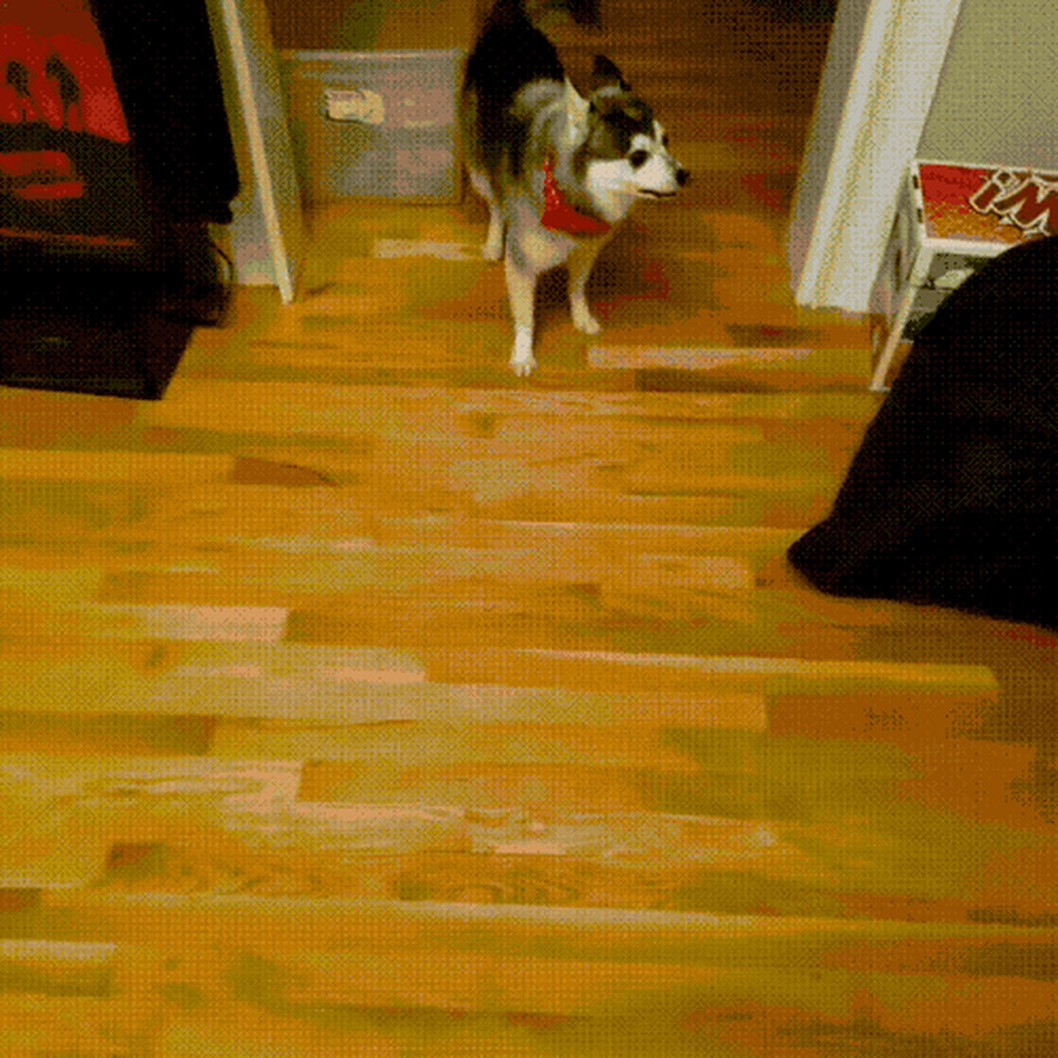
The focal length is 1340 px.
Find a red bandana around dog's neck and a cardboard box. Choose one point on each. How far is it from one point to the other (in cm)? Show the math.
Red bandana around dog's neck: pixel (566, 210), depth ≈ 183.5 cm
Cardboard box: pixel (950, 242), depth ≈ 183.8 cm
Difference across the image ≈ 52.8 cm
Depth difference = 183.8 - 183.5 = 0.3 cm
Straight-line distance = sqrt(difference across the image^2 + depth difference^2) = sqrt(52.8^2 + 0.3^2) = 52.8 cm
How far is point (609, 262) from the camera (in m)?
2.278
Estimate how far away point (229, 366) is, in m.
2.070
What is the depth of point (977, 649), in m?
1.757
